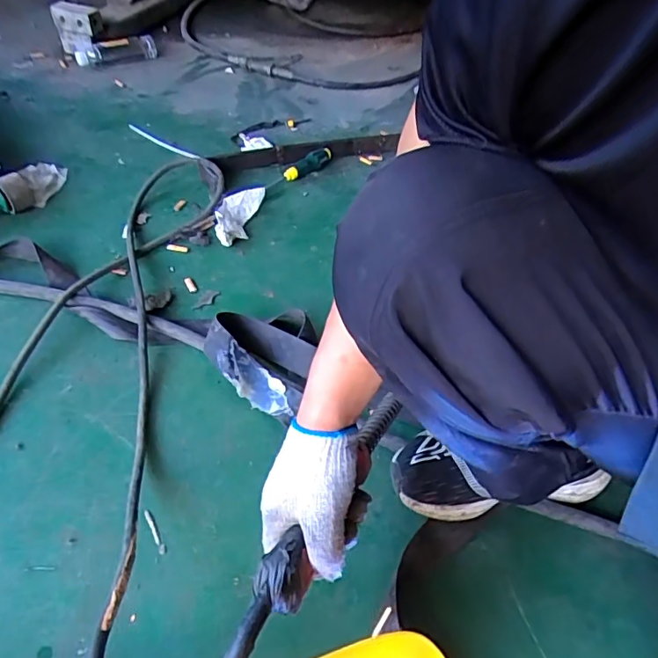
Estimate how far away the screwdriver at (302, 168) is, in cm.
105.1
